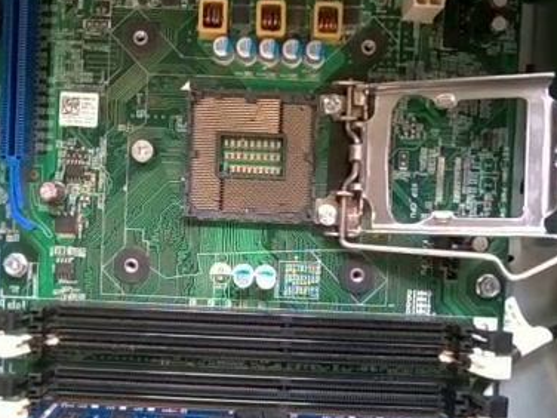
Would you mind estimating how wide the processor socket is in cm? No need to be exact. Format: JSON
Answer: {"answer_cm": 4}
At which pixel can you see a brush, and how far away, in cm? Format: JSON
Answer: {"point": null, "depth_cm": null}
